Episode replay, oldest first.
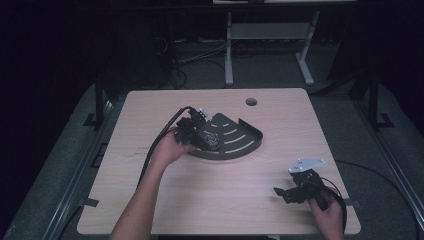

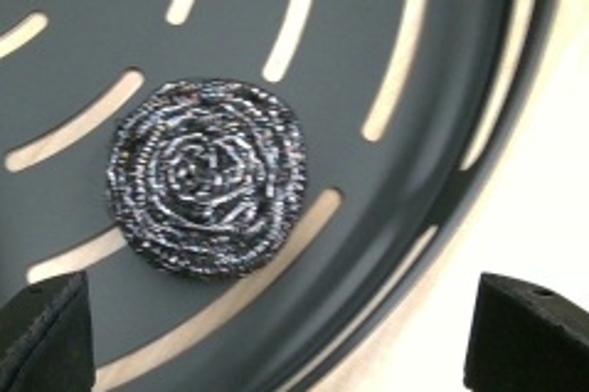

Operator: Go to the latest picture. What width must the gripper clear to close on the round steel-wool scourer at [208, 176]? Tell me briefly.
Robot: 2 in or so.
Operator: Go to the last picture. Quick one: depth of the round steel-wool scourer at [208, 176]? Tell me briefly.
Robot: Approximately 6 in.
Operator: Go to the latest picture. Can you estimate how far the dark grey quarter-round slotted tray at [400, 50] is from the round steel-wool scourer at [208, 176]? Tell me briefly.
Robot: Somewhere around 4 in.
